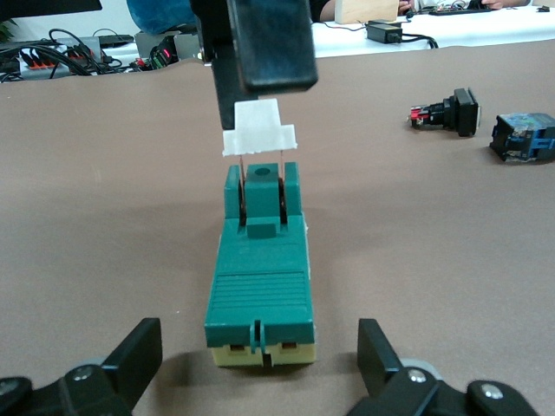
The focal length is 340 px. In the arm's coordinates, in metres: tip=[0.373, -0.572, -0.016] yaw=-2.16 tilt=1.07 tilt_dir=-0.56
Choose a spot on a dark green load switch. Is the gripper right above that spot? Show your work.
Dark green load switch: pixel (260, 278)
Where the gripper would land: (259, 338)
Error right in the picture ~ 0.004 m
Error up in the picture ~ 0.004 m
Picture right, in the arm's axes = (cos(yaw), sin(yaw)) = (cos(-2.16), sin(-2.16)) = (-0.556, -0.831)
Picture up, in the arm's axes = (-sin(yaw), cos(yaw)) = (0.831, -0.556)
Move = error right * picture right + error up * picture up = 0.004 * (-0.556, -0.831) + 0.004 * (0.831, -0.556) = (0.001, -0.006) m
New position = tip + move = (0.373, -0.572) + (0.001, -0.006) = (0.374, -0.578) m
Length of the move = sqrt(0.001**2 + (-0.006)**2) = 0.006 m
Lined up (within 0.02 m)? 0.006 < 0.02, so yes
